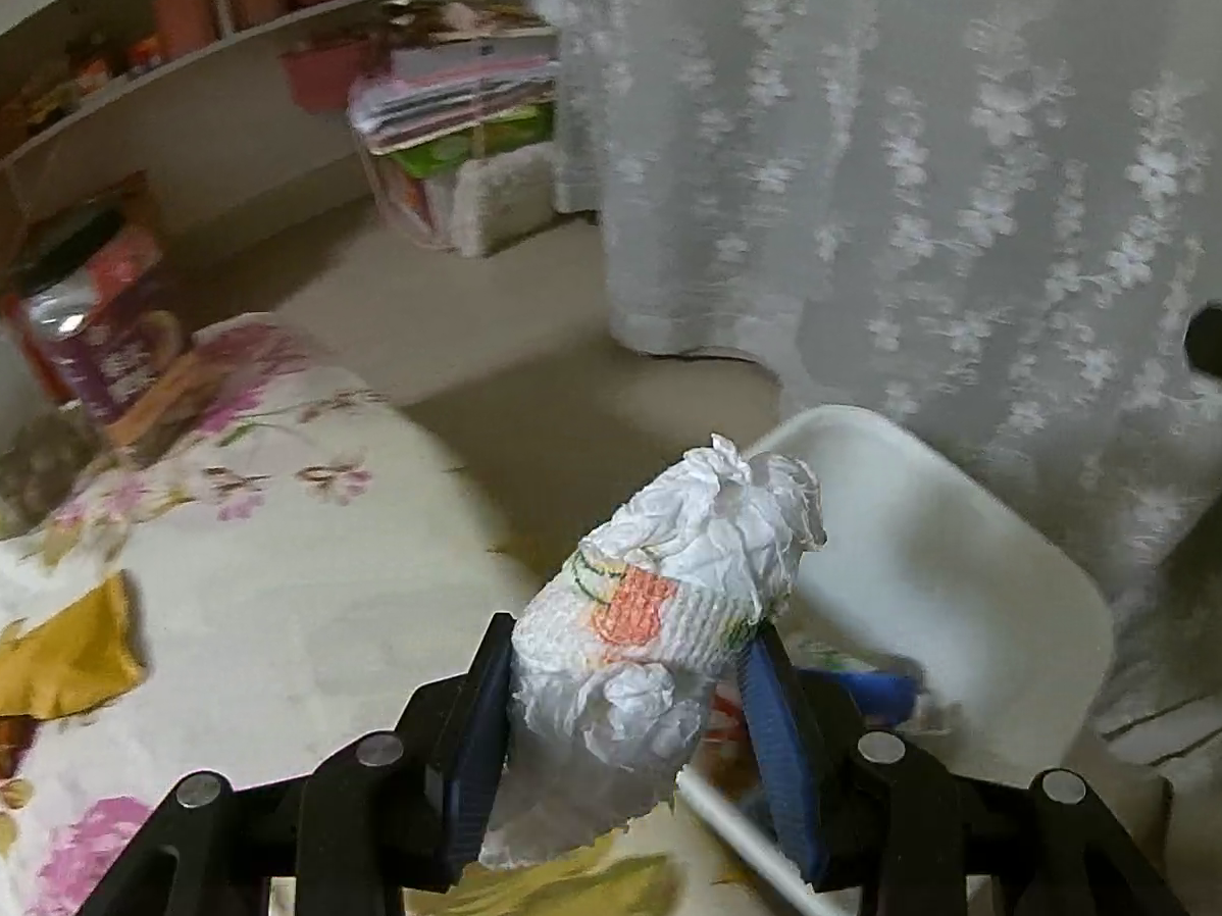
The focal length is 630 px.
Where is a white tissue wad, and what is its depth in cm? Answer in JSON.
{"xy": [623, 650], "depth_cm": 9.5}
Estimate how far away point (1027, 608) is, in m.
0.302
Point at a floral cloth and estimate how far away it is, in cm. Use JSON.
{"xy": [312, 563], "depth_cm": 28.7}
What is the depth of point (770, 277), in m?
0.627
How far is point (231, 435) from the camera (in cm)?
34.3
